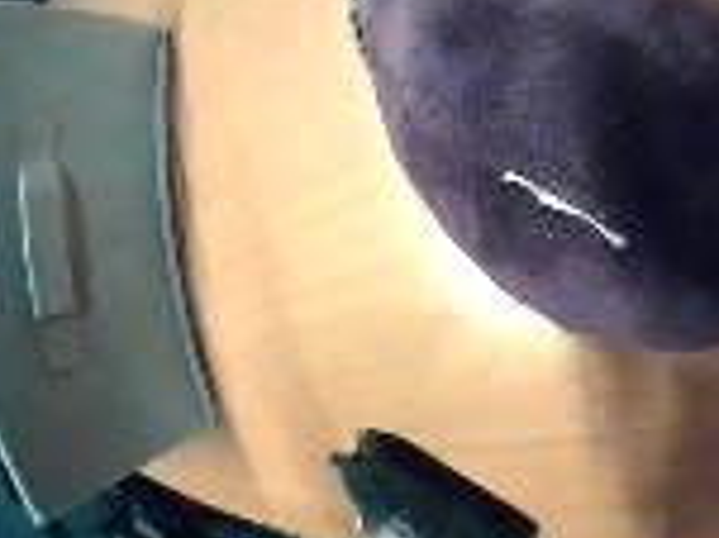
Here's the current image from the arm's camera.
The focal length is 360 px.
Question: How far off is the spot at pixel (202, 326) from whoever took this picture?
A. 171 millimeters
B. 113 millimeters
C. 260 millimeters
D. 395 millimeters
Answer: C. 260 millimeters

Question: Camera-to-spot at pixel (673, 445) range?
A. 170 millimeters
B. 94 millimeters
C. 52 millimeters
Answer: B. 94 millimeters

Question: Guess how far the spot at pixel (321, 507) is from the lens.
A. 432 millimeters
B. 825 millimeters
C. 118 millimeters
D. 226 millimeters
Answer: D. 226 millimeters

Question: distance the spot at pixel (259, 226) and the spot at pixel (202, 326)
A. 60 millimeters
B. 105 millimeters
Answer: B. 105 millimeters

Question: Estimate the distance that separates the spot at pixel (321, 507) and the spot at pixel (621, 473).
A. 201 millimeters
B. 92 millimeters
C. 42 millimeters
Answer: A. 201 millimeters

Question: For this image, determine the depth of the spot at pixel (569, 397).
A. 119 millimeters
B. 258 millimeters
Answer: A. 119 millimeters

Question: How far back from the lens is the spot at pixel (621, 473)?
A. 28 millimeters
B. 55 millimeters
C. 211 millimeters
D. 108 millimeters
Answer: D. 108 millimeters

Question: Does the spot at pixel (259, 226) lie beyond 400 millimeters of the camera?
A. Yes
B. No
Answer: B. No

